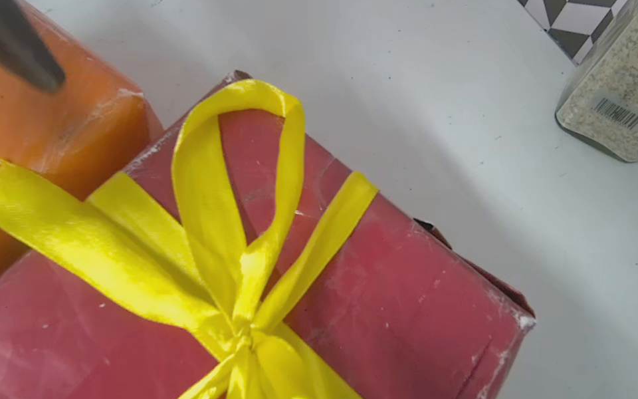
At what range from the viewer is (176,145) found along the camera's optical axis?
0.142 metres

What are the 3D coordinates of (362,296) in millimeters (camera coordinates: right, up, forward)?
(12, -27, 137)

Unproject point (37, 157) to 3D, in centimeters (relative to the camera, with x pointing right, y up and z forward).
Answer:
(-9.8, 1.4, 14.6)

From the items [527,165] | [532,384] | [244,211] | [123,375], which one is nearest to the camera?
[123,375]

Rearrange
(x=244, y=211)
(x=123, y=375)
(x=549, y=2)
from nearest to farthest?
(x=123, y=375), (x=244, y=211), (x=549, y=2)

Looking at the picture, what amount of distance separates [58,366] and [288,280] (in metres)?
0.066

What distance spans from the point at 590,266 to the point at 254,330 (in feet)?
0.682

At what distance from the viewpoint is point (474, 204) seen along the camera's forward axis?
0.259 m

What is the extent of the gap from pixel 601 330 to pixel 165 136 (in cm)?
22.7

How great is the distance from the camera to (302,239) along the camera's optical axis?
14.0 cm

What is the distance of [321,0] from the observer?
0.310 metres

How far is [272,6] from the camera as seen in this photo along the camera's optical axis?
0.987ft

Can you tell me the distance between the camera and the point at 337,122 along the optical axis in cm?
26.9

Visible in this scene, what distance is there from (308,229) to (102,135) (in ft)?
0.271

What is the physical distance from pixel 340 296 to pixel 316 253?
1.3cm

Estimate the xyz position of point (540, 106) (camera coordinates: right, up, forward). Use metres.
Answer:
(0.140, 0.056, 0.295)

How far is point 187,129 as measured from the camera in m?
0.144

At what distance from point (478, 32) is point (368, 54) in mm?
84

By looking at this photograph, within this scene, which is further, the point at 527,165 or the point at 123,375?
the point at 527,165

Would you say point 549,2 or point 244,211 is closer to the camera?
point 244,211

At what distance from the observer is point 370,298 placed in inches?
5.39

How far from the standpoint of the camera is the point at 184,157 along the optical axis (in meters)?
0.140
